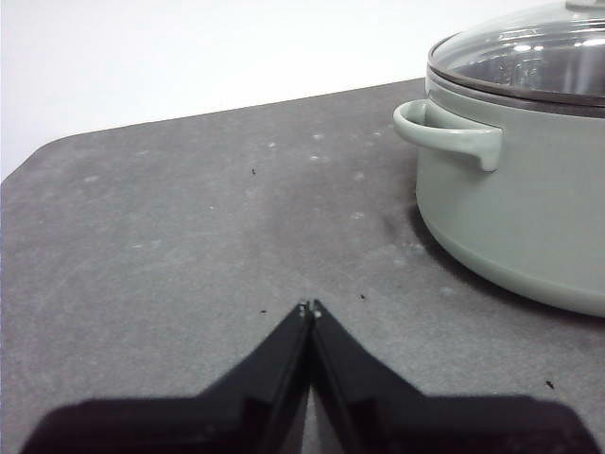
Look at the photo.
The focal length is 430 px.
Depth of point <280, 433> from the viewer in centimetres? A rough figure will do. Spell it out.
Eight centimetres.
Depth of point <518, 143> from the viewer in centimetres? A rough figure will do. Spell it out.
Twenty-two centimetres.
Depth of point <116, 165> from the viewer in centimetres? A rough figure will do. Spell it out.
Sixty centimetres.
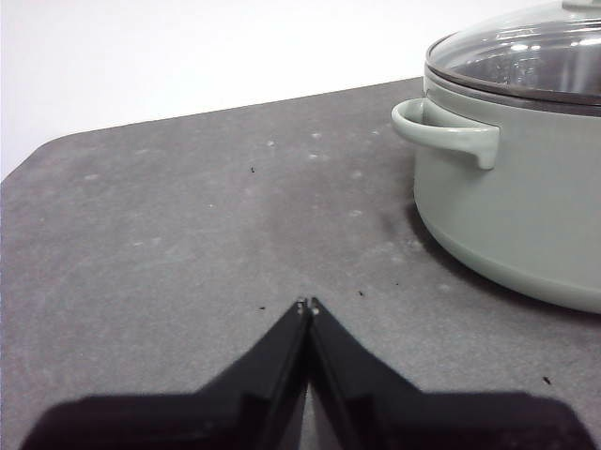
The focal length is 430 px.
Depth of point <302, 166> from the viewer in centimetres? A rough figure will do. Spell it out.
Fifty-one centimetres.
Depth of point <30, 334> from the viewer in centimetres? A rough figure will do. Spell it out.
Thirty-two centimetres.
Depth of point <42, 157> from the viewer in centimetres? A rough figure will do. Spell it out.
Sixty-six centimetres.
